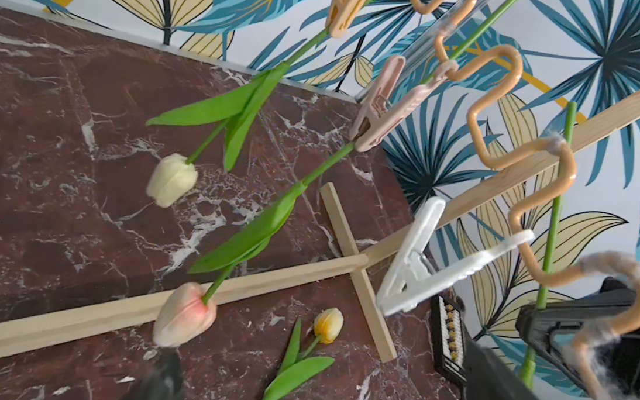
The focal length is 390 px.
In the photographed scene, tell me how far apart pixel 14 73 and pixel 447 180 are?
0.79 meters

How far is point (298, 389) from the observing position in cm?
50.1

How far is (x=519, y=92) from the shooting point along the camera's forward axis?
2.541 ft

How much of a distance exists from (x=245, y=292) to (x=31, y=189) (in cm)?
23.6

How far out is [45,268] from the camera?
37.2 centimetres

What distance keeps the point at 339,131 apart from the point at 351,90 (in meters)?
0.19

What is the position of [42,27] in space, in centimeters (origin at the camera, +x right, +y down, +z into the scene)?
(-34.1, -20.0, 46.5)

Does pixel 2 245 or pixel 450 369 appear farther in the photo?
pixel 450 369

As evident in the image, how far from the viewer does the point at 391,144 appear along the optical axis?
99.3cm

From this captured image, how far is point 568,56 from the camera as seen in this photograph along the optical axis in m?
0.71

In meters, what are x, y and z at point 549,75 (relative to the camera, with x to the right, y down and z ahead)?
(0.449, -0.229, 0.736)

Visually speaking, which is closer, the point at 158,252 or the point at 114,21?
the point at 158,252

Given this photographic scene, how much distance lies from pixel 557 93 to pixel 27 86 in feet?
2.75

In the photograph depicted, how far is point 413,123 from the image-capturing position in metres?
0.94

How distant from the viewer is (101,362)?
1.225ft

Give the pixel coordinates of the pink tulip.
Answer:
(185, 315)

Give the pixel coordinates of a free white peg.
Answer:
(419, 274)

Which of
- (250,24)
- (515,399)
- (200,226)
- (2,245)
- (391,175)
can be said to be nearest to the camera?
(515,399)

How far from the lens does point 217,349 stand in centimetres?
45.3
